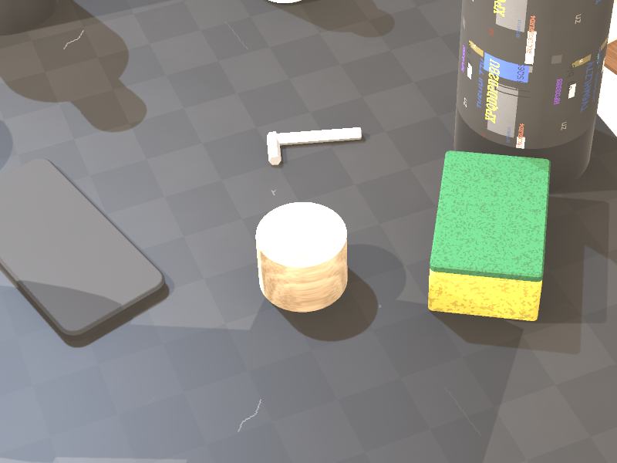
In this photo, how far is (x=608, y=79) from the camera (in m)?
2.40

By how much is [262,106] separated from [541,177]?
0.21 metres

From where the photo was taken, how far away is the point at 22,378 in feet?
2.62

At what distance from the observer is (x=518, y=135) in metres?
0.86

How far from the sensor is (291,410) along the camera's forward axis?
0.78m

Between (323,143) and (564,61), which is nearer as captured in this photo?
(564,61)

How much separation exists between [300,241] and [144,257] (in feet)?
0.33

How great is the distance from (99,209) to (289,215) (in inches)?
5.16

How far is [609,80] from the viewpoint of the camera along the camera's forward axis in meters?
2.40

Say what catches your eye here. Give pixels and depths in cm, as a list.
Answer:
- sponge (490, 236): 81.1 cm
- cylinder (301, 256): 80.7 cm

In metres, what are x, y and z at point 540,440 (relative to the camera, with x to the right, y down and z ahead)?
(0.124, 0.112, 0.760)

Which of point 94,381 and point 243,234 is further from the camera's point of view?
point 243,234

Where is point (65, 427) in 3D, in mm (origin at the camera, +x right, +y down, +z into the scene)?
(-133, 107, 776)

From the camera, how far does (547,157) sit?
86.8 cm

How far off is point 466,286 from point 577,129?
0.13m

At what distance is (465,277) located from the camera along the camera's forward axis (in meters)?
0.80

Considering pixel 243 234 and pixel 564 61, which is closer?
pixel 564 61

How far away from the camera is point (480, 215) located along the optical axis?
82.3cm
